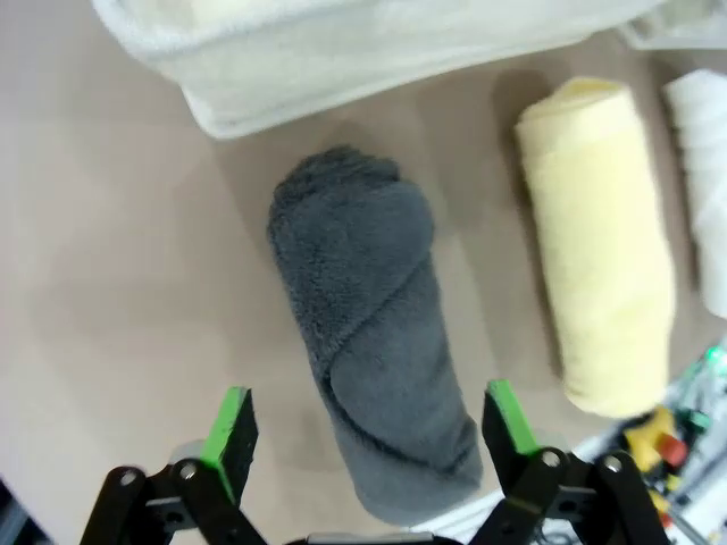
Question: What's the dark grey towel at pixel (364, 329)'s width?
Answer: Approx. 67 millimetres.

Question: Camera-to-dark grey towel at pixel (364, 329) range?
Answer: Approx. 176 millimetres.

